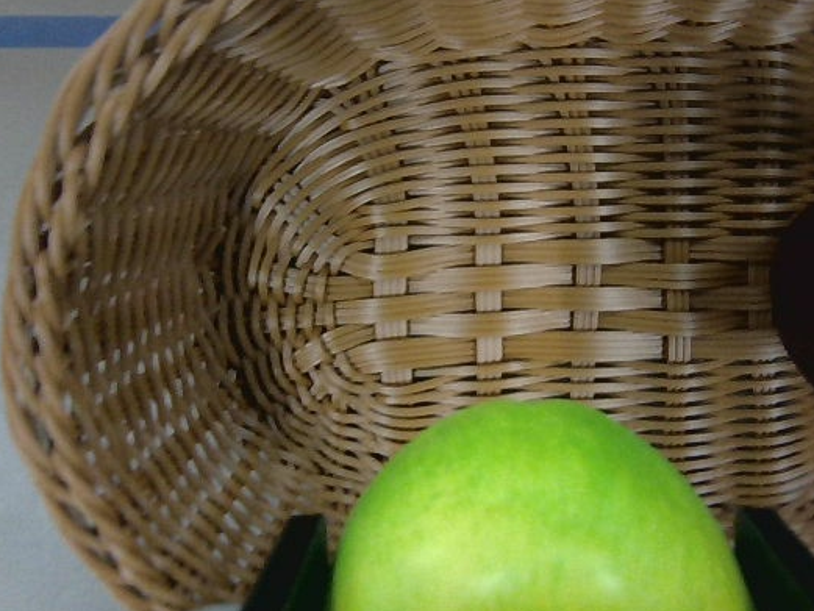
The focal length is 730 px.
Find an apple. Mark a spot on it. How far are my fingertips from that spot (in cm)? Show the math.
Where the fingertips would meet: at (526, 532), depth ≈ 16.0 cm
Apple: at (527, 524), depth ≈ 11.8 cm
Forward = object depth - fingertip depth = 11.8 - 16.0 = -4.2 cm
Right of the fingertips ≈ -0.3 cm
Down from the fingertips ≈ -1.7 cm
Straight-line distance = sqrt(forward^2 + right^2 + down^2) = sqrt((-4.2)^2 + (-0.3)^2 + (-1.7)^2) = 4.5 cm
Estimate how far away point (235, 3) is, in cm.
17.4
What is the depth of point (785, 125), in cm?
25.1
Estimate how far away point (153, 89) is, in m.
0.18
